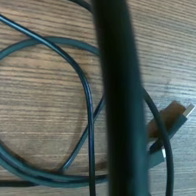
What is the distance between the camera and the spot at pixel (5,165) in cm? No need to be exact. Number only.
18
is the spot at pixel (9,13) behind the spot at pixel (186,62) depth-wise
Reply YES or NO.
NO
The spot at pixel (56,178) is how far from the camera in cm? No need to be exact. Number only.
19
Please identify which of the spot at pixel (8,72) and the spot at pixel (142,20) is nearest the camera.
spot at pixel (8,72)
